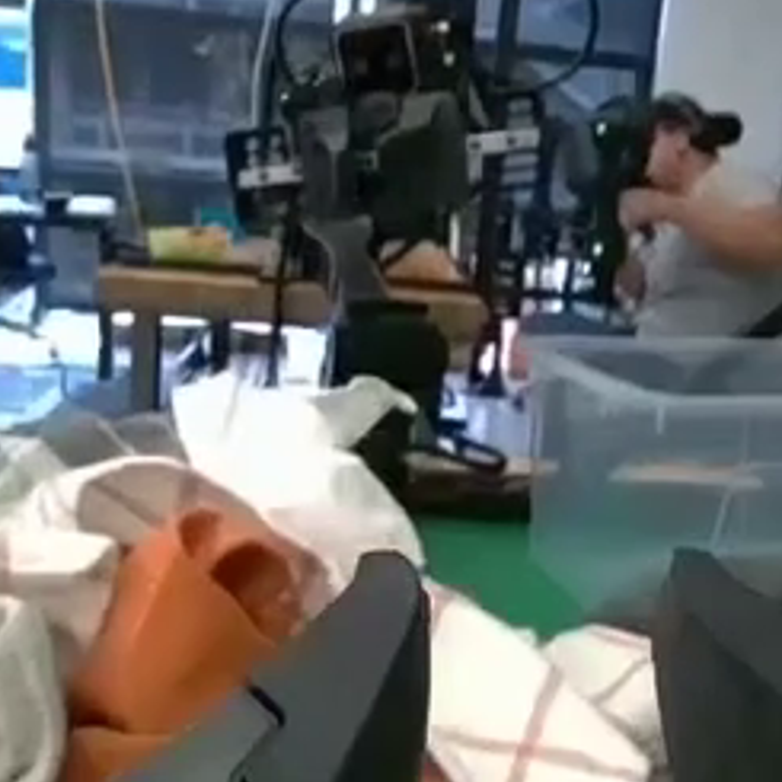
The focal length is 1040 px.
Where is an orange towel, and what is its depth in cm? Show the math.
Pixel: (180, 627)
Edge pixels: (71, 734), (272, 533)
Size in pixels = sqrt((272 - 71)**2 + (734 - 533)**2) = 284 px
True size ~ 9.7 cm
Depth = focal length * true size / size in pixels = 1040 * 9.7 / 284 = 35.5 cm
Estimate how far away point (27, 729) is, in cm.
33.9
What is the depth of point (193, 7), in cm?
384.5
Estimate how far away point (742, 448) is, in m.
0.627
